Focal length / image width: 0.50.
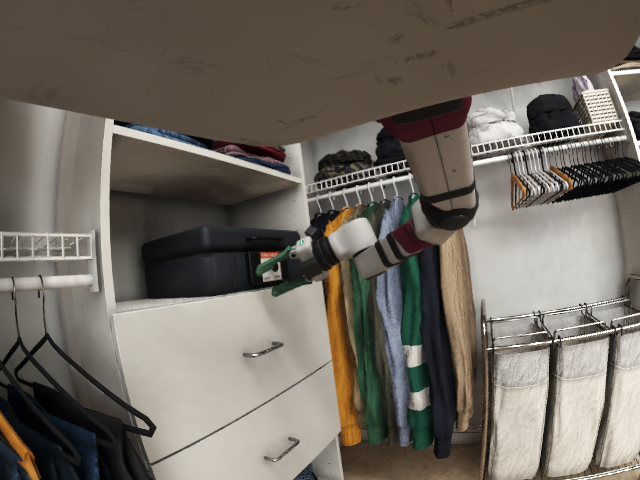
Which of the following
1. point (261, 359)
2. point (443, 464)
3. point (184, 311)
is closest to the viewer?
point (184, 311)

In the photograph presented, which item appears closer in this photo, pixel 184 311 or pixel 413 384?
pixel 184 311

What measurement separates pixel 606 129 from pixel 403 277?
99.7 cm

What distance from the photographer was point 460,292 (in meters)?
0.935

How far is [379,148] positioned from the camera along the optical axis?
1.326 meters

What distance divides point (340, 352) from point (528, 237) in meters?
0.974

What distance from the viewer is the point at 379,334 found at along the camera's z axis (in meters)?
1.012

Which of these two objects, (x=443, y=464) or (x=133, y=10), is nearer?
(x=133, y=10)

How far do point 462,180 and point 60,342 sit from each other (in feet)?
2.783

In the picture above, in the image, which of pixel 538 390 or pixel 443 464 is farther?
pixel 443 464

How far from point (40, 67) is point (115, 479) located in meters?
0.457

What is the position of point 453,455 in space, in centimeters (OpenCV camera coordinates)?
(66.4, 107.2, 123.2)

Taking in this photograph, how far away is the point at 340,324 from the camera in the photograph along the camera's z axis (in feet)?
3.621

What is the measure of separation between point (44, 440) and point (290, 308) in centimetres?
63.8

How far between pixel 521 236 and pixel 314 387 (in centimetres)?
110.5

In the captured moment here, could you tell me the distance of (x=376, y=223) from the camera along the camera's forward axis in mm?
1094

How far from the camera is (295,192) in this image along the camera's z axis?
993 millimetres

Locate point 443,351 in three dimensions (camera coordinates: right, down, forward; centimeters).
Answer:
(39.5, 35.7, 92.3)

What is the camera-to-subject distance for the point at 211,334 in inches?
22.00

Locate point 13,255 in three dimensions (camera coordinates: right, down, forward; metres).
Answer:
(-0.676, 0.034, 0.469)

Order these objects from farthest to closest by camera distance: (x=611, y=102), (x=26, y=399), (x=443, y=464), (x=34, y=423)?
(x=443, y=464) → (x=611, y=102) → (x=34, y=423) → (x=26, y=399)

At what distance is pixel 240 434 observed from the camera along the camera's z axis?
22.07 inches

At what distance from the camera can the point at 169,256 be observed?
694 millimetres
